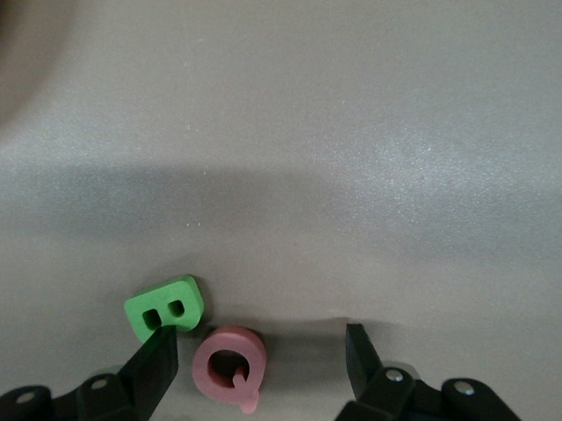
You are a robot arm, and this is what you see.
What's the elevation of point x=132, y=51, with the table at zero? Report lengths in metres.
0.000 metres

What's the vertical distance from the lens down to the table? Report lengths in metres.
0.148 metres

